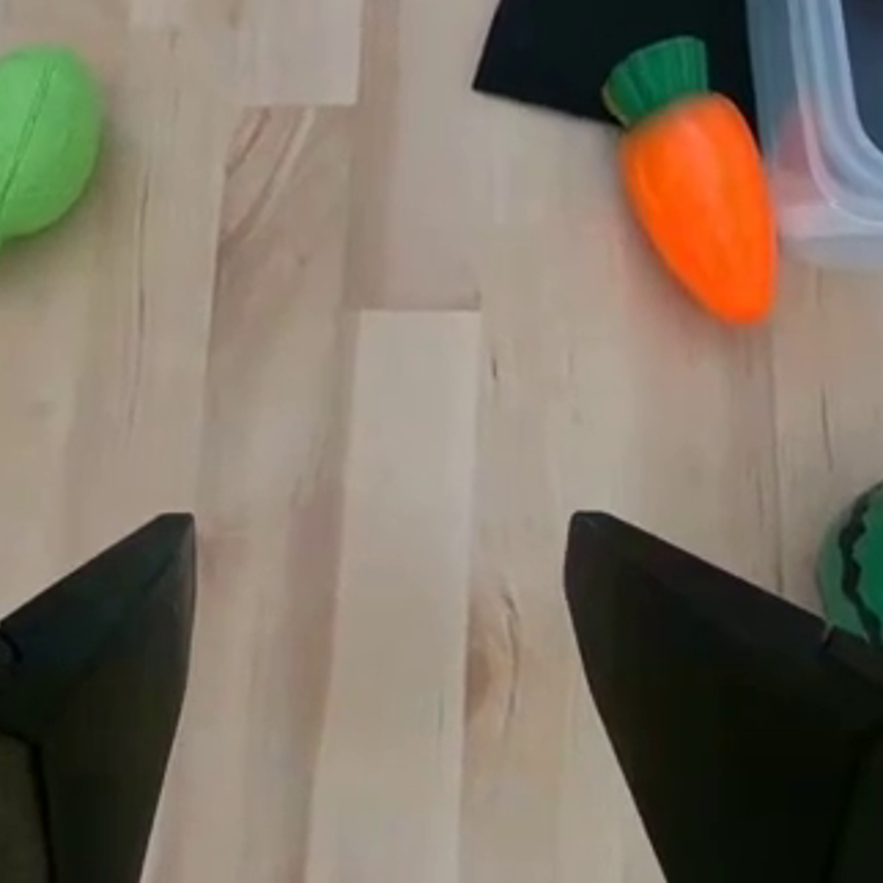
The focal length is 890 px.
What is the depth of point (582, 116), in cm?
30.5
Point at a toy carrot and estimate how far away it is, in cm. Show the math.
Location: (692, 160)
Edge pixels: (651, 45), (743, 321)
Apparent size = √((743 − 651)² + (321 − 45)²) = 291 px
Actual size ≈ 8.9 cm
Depth = focal length × actual size / apparent size = 890 × 8.9 / 291 = 27.2 cm
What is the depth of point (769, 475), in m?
0.269
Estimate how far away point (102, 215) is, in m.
0.325
